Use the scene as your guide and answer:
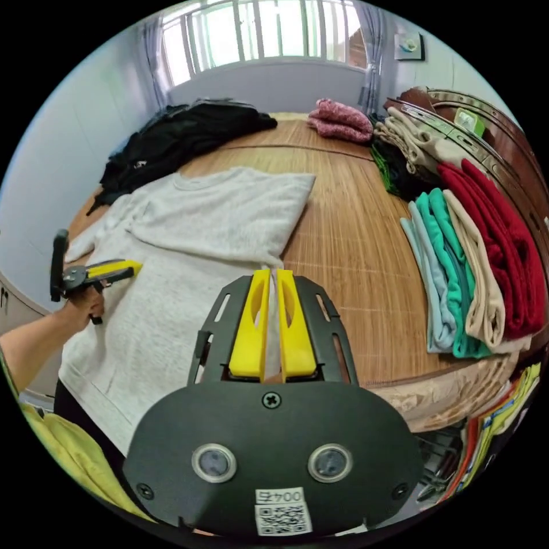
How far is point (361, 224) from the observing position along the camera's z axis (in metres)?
0.32

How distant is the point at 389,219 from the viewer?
33.2cm

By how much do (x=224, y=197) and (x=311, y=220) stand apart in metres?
0.23

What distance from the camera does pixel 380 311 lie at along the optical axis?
22.6 cm

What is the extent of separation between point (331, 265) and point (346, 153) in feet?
1.85

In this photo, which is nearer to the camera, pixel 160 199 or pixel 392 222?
pixel 392 222

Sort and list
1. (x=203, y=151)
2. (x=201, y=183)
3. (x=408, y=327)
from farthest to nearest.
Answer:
1. (x=203, y=151)
2. (x=201, y=183)
3. (x=408, y=327)

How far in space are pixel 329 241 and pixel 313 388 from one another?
0.29 m

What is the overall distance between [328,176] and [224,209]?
32.7 cm

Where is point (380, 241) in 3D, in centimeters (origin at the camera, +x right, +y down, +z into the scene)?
(22.8, -7.1, 29.7)

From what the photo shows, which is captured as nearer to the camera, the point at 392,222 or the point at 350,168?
the point at 392,222

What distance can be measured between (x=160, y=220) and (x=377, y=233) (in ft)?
1.75

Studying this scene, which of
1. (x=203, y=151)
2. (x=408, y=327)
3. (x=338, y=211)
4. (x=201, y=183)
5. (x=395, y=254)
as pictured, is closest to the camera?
(x=408, y=327)

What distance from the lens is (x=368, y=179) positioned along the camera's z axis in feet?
1.38

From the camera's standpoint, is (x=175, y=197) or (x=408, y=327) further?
(x=175, y=197)

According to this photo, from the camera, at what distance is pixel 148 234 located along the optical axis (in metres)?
0.33

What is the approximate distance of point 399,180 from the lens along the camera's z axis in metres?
0.35

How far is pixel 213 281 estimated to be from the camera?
0.27 m

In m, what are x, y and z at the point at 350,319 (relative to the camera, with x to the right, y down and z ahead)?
(0.117, 0.069, 0.226)

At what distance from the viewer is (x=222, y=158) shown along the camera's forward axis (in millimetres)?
529

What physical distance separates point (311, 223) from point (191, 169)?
550 millimetres

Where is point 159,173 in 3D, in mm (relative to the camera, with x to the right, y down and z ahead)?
(-482, -425, 490)

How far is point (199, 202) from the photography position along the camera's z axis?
0.37 metres
